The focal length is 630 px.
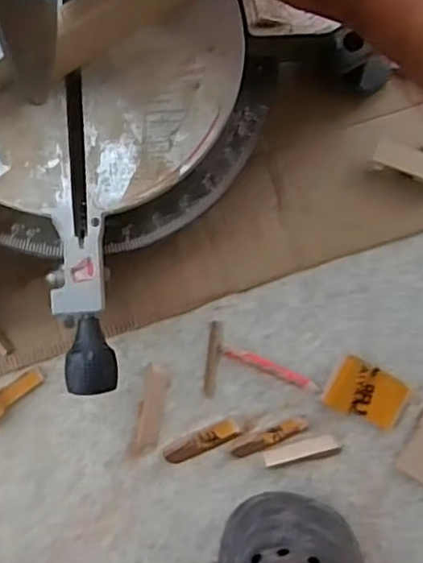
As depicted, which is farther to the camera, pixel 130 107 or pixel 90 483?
pixel 90 483

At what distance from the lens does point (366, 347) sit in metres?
0.58

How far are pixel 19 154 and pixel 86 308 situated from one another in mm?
127

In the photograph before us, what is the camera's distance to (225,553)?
21.72 inches

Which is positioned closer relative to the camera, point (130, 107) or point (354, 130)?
point (130, 107)

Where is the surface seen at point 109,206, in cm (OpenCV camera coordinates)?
(-7.7, -5.7, 46.6)

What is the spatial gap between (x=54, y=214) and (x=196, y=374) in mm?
193

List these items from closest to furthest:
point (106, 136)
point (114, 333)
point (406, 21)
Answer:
point (406, 21) → point (106, 136) → point (114, 333)

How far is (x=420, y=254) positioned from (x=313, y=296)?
9.8 cm

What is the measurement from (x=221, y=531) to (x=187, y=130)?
1.132ft

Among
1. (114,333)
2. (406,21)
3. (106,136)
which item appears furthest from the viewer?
(114,333)

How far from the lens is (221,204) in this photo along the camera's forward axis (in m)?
0.55

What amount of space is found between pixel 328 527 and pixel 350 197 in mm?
272

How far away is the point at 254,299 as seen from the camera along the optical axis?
22.30 inches

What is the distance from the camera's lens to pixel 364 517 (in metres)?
0.57

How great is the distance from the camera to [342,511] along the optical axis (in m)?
0.57

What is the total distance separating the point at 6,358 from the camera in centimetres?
53.4

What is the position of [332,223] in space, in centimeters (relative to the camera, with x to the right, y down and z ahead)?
(10.5, -5.2, 56.2)

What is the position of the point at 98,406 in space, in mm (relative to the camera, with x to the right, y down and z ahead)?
(-99, 109, 551)

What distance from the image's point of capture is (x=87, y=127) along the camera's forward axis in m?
0.46

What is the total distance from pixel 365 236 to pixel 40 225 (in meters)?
0.28

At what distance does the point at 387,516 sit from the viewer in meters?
0.57
